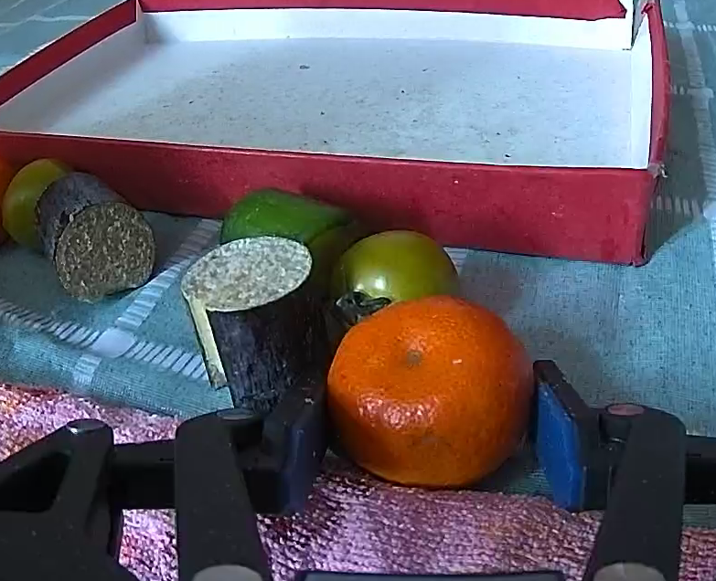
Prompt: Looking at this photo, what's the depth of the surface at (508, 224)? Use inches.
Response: Roughly 8.0 inches

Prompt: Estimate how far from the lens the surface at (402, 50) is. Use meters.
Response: Roughly 0.346 meters

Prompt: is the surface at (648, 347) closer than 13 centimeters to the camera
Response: No

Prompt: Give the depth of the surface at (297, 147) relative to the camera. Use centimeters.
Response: Roughly 28.1 centimeters

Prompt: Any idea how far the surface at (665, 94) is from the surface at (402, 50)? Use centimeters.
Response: Roughly 16.5 centimeters

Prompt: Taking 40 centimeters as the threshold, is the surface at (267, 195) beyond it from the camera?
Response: No

